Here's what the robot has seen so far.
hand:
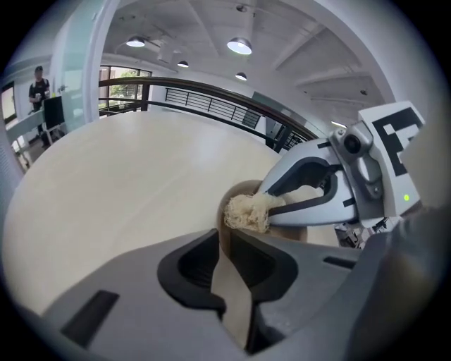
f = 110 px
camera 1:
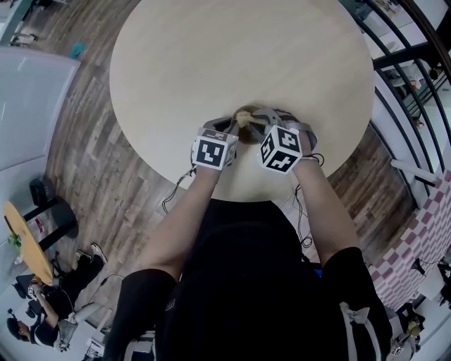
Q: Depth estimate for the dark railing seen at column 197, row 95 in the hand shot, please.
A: 4310 mm
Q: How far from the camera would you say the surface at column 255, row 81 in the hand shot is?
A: 3696 mm
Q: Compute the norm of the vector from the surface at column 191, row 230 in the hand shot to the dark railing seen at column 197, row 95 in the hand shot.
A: 5956 mm
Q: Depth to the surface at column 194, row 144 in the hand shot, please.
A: 311 mm
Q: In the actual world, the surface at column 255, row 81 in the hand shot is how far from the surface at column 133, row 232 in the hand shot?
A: 5915 mm
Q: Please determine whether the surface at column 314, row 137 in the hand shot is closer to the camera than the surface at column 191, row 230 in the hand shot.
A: Nope
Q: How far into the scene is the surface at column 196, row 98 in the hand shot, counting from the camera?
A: 4412 mm
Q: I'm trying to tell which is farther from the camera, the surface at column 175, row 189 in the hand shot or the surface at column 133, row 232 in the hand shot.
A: The surface at column 175, row 189 in the hand shot
